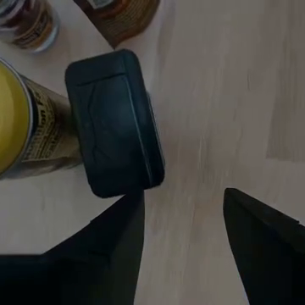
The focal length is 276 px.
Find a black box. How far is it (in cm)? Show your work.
Location: (113, 123)
Edge pixels: (79, 132), (152, 115)
Apparent span = √((152 - 79)² + (132 - 115)²) = 75 px
True span ≈ 3.1 cm
Distance from the camera = focal length · true span / apparent span = 276 · 3.1 / 75 = 11.4 cm
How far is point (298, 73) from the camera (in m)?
0.195
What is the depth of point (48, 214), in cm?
20.5
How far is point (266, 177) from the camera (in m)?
0.197
